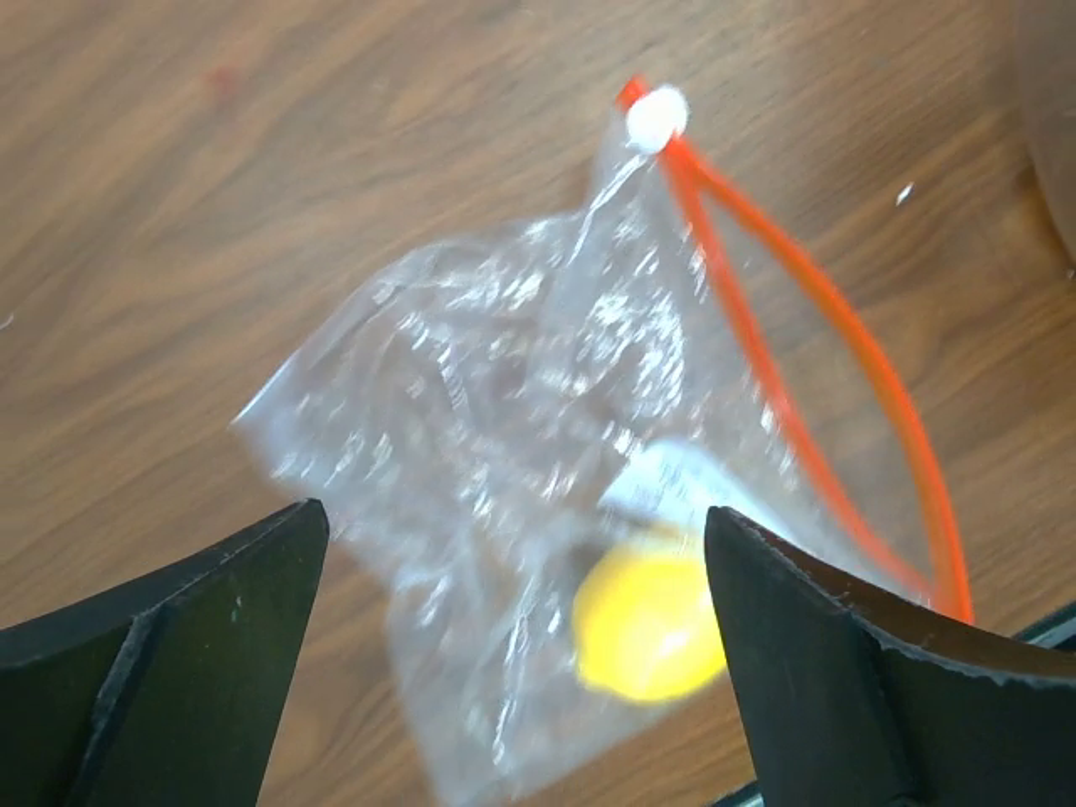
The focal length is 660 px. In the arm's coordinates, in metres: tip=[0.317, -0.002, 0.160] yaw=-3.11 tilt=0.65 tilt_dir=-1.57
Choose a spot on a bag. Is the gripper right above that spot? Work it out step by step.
Bag: at (522, 416)
Spot straight below the gripper: (520, 401)
Offset right in the image ≈ 0.001 m
Offset up in the image ≈ -0.007 m
Image right, in the arm's axes = (cos(yaw), sin(yaw)) = (cos(-3.11), sin(-3.11)) = (-1.000, -0.032)
Image up, in the arm's axes = (-sin(yaw), cos(yaw)) = (0.032, -1.000)
Move = offset right × image right + offset up × image up = 0.001 × (-1.000, -0.032) + (-0.007) × (0.032, -1.000) = (-0.001, 0.007) m
Target = tip + move = (0.317, -0.002) + (-0.001, 0.007) = (0.316, 0.005) m
Length of the move = √((-0.001)² + 0.007²) = 0.007 m
Lined up (within 0.02 m)? 0.007 < 0.02, so yes
